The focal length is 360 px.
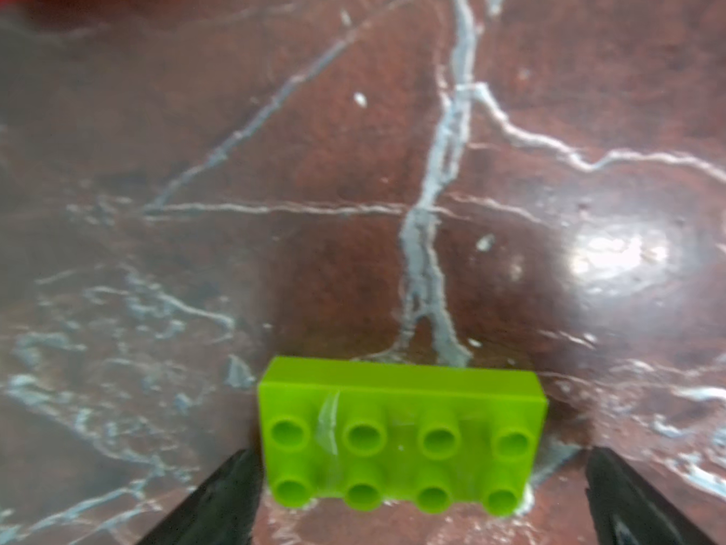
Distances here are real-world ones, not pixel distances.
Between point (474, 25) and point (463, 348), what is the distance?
0.06 m

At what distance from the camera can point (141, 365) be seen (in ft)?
0.32

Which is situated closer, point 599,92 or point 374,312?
point 599,92

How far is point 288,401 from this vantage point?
0.08 m

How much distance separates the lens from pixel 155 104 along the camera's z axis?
0.241 ft

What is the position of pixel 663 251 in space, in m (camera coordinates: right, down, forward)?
(0.065, -0.004, 0.069)

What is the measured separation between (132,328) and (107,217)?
0.081ft

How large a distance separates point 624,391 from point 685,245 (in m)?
0.04

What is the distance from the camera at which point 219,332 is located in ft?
0.30

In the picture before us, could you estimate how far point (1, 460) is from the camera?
115 millimetres

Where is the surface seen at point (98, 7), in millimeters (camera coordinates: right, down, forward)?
(-44, -42, 69)

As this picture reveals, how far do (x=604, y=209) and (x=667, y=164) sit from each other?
0.01 meters

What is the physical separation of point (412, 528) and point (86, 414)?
92mm

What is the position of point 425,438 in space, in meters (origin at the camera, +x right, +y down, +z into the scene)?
(0.014, 0.034, 0.079)

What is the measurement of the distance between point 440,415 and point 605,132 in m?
0.06

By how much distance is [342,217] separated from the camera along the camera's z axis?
3.01 inches

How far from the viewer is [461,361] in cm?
8.6

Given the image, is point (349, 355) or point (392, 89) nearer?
point (392, 89)

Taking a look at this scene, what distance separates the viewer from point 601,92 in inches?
2.38

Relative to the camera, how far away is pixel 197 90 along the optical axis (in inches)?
2.80
